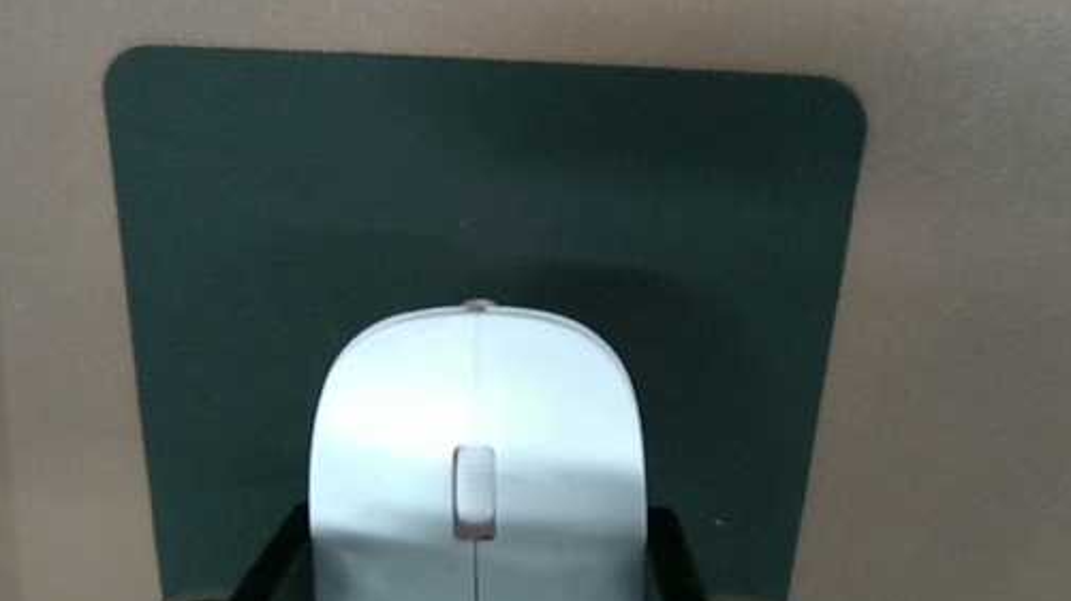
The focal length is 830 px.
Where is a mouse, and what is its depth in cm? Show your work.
Position in the image: (477, 465)
Edge pixels: (311, 532), (644, 532)
Apparent span = 644 - 311 = 333 px
True span: about 5.5 cm
Distance = focal length * true span / apparent span = 830 * 5.5 / 333 = 13.7 cm
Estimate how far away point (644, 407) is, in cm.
19.4
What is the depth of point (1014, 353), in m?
0.188
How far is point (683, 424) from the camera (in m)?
0.196
